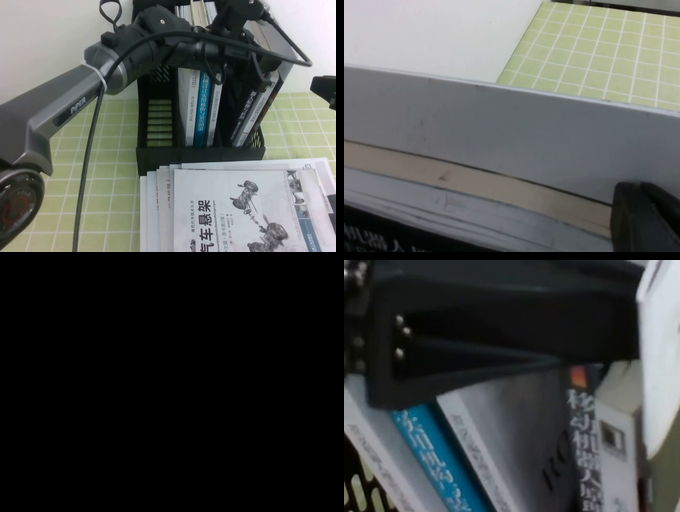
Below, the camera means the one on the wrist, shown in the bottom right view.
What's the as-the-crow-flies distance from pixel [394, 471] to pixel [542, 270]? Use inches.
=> 6.2in.
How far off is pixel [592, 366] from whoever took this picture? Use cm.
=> 19.6cm.
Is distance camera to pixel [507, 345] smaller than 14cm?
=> No.
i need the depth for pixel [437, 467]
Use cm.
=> 29.6cm.
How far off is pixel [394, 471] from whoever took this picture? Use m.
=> 0.298m.
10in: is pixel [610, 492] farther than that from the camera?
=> No.
